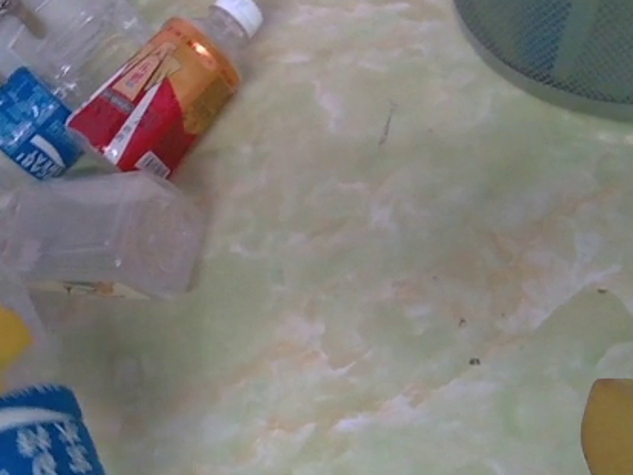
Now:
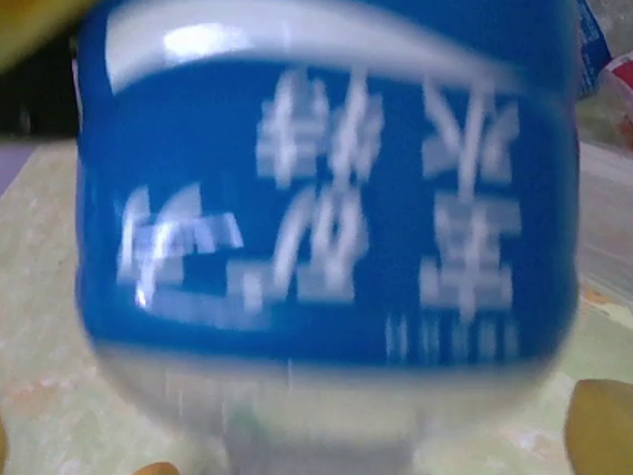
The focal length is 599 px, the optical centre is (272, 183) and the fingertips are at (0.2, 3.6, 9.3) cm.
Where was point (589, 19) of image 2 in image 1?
[48, 95]
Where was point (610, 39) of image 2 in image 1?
[67, 104]
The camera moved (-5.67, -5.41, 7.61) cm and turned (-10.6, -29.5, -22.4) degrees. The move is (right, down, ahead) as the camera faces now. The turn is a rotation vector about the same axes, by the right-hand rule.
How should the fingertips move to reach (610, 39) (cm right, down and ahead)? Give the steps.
Same point in image 1: (67, 104)
Lens distortion: small
Corrected for the turn = (67, 104) rotated by (10.6, 29.5, 22.4) degrees = (445, -23)
Shift in x = 445 - 610 = -165 px
Pixels from centre = 445 - 272 = 173 px
Depth = (focal length · move right - pixels from centre · move ahead) / shift = (599 · (-5.67) - 173 · 7.61) / (-165) = (-3396.33 - 1316.53) / (-165) = -4712.86 / (-165) = 28.6 cm
Right of the camera ≈ 16.3 cm
Down from the camera ≈ -7.0 cm
Offset = (right, down, depth) - fingertips = (16.3, -7.0, 28.6) - (0.2, 3.6, 9.3) = (16.1, -10.6, 19.3) cm
Between the fingers? no
